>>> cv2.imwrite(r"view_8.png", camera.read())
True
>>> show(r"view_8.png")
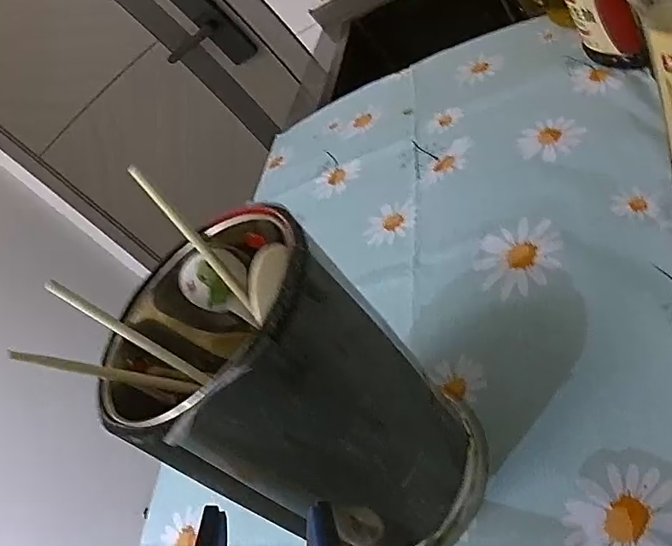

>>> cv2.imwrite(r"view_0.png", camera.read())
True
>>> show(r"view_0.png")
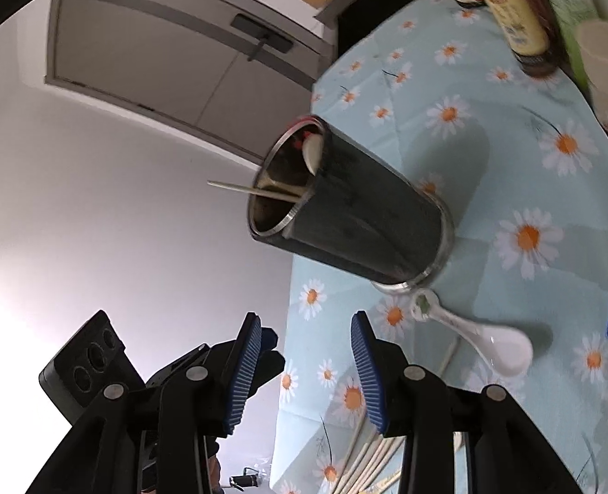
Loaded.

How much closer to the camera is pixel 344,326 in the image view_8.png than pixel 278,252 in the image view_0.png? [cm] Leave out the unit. 161
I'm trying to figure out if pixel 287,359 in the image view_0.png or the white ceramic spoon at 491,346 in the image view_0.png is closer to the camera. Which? white ceramic spoon at 491,346 in the image view_0.png
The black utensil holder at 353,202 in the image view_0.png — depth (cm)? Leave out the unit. 19
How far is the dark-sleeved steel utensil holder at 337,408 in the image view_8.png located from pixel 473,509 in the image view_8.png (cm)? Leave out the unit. 12
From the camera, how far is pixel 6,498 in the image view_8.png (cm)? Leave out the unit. 112
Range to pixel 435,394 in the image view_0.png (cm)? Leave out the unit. 7
